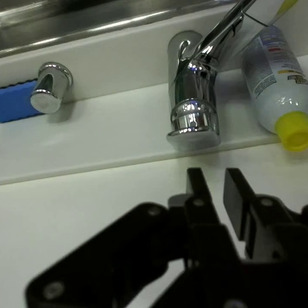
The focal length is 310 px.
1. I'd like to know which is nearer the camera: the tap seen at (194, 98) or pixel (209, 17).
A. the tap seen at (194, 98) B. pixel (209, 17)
A
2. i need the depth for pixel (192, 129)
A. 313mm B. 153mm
A
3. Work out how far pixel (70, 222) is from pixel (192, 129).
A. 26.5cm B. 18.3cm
B
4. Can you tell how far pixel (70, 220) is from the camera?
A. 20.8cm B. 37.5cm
B
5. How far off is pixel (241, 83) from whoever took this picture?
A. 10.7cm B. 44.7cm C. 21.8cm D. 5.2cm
B
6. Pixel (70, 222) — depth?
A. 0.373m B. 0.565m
A
